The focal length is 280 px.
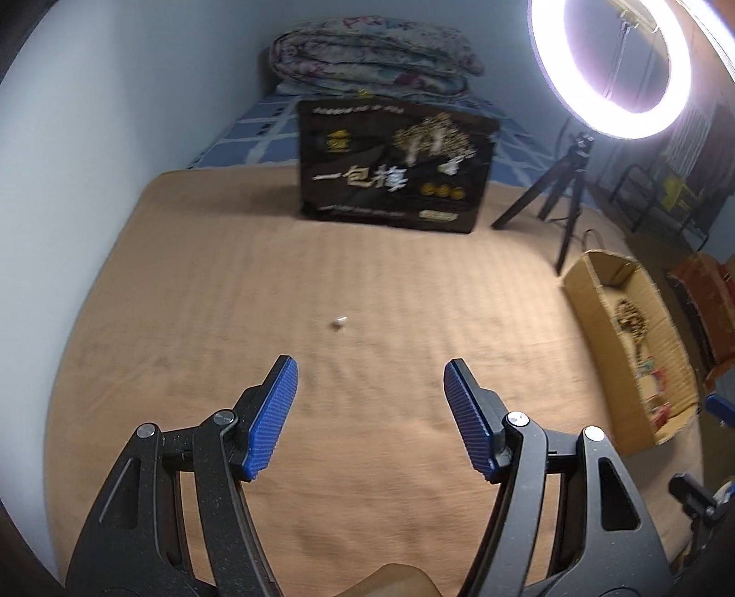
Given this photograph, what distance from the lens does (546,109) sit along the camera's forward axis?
3.991 ft

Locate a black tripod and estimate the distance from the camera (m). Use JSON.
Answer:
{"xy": [573, 203], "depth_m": 0.301}

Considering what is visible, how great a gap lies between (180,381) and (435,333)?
0.248 metres

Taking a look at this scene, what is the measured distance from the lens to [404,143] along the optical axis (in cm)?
29.8

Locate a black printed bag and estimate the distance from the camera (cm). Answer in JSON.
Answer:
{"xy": [395, 166], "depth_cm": 31.7}

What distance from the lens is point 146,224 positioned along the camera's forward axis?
32.1cm

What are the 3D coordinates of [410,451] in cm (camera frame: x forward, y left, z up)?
(19.8, -3.4, -12.9)

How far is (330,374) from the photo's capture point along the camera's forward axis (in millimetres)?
234

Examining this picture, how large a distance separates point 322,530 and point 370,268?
26.0cm

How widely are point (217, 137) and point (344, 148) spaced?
0.506m

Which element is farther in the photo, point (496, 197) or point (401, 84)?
point (401, 84)

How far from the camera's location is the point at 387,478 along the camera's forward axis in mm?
183

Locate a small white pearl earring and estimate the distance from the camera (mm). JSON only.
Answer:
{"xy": [339, 323], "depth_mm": 264}

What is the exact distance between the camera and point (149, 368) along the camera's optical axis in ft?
0.678

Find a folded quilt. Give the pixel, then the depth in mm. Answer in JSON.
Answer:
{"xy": [372, 55], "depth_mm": 714}

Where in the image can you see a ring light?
[611, 69]

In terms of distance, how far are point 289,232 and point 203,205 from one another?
15.8 centimetres

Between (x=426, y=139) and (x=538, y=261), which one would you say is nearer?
(x=426, y=139)

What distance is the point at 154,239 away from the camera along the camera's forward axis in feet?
1.003

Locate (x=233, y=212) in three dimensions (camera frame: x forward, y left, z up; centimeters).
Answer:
(35.0, 18.6, 10.6)

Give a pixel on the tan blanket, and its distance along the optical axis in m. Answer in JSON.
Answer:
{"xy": [230, 285], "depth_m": 0.277}

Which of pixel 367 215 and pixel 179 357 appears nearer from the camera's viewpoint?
pixel 179 357

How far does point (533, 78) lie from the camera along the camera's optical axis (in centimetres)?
107.2
